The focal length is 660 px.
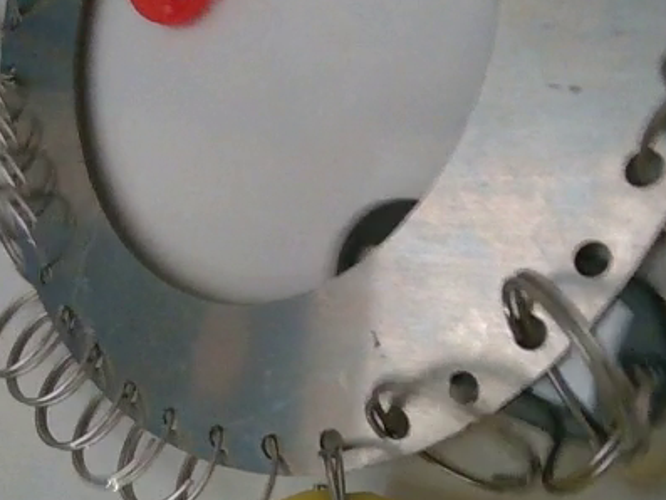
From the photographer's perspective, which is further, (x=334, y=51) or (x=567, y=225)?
(x=334, y=51)

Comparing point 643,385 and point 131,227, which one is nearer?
point 643,385

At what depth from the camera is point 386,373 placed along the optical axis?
0.302ft

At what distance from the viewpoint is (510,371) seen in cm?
8.3

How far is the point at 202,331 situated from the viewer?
11.0 centimetres

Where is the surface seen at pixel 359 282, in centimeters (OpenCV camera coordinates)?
(0.4, 0.5, 9.4)

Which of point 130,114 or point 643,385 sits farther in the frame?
point 130,114

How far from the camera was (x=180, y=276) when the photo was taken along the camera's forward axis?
0.12 m

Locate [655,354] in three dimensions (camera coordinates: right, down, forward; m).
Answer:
(0.038, 0.012, 0.077)

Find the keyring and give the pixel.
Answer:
(541, 207)

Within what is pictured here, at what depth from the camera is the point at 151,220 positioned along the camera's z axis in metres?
0.12

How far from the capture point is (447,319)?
87 mm

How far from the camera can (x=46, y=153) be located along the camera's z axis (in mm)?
135

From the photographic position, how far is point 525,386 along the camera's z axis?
8.2cm

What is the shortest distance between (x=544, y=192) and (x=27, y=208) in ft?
0.34

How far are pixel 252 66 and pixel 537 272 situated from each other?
0.194ft

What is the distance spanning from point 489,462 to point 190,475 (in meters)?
0.06
